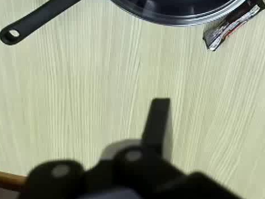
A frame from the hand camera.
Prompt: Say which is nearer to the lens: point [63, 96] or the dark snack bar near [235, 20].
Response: The dark snack bar near [235, 20].

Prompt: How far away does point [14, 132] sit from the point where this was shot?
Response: 97.9 cm.

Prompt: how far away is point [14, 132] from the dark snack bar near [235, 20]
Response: 57.6 cm.

